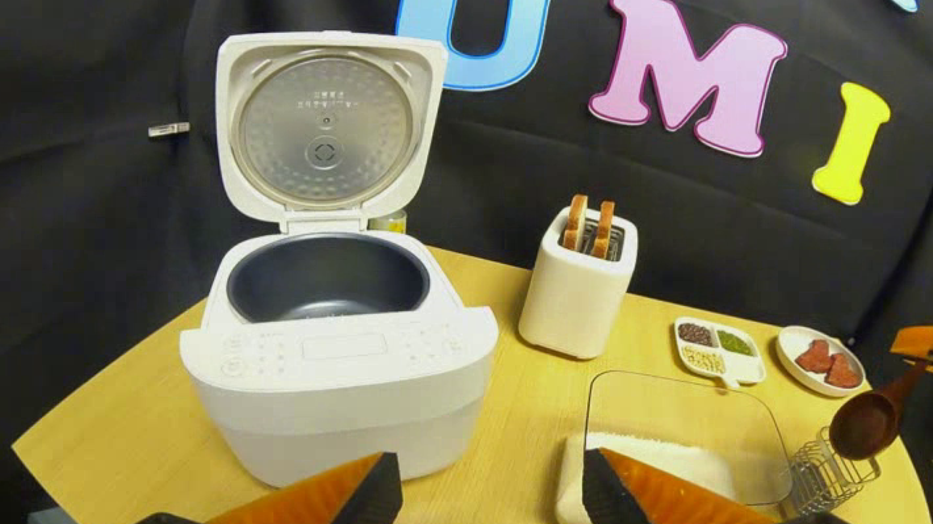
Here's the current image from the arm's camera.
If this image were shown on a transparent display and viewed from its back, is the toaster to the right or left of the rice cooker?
left
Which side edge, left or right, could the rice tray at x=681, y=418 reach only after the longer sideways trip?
left
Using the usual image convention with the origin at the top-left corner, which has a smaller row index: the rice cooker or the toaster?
the toaster
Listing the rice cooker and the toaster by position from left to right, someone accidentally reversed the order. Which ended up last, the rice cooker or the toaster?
the rice cooker
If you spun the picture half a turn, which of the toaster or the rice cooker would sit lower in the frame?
the toaster
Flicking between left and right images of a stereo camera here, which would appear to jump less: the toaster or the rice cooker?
the toaster
